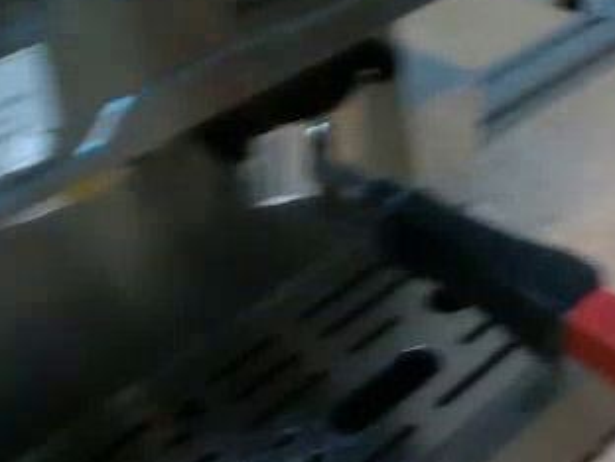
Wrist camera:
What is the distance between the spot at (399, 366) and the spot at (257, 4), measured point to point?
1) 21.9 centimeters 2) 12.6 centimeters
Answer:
1) 21.9 centimeters
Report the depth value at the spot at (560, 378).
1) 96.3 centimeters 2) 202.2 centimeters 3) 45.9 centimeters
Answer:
3) 45.9 centimeters
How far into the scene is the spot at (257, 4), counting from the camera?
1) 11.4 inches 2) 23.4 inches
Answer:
1) 11.4 inches
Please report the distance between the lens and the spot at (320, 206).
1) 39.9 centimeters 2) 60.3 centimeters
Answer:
1) 39.9 centimeters
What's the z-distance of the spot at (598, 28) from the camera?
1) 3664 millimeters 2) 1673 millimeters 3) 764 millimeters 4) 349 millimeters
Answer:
3) 764 millimeters
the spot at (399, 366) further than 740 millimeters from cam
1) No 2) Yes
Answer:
1) No
